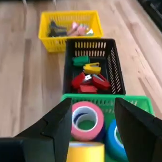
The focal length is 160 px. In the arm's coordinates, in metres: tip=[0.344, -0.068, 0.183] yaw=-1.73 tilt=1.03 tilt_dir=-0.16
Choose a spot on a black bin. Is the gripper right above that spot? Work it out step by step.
Black bin: at (112, 62)
Going straight down, the gripper lands at: (87, 145)
Error right in the image ≈ 0.061 m
Error up in the image ≈ 0.186 m
Image right, in the arm's axes = (cos(yaw), sin(yaw)) = (cos(-1.73), sin(-1.73)) = (-0.159, -0.987)
Image up, in the arm's axes = (-sin(yaw), cos(yaw)) = (0.987, -0.159)
Move = error right * image right + error up * image up = 0.061 * (-0.159, -0.987) + 0.186 * (0.987, -0.159) = (0.174, -0.090) m
New position = tip + move = (0.344, -0.068) + (0.174, -0.090) = (0.518, -0.158) m
Distance to move = sqrt(0.174^2 + (-0.090)^2) = 0.196 m
Lined up (within 0.02 m)? 0.196 >= 0.02, so no
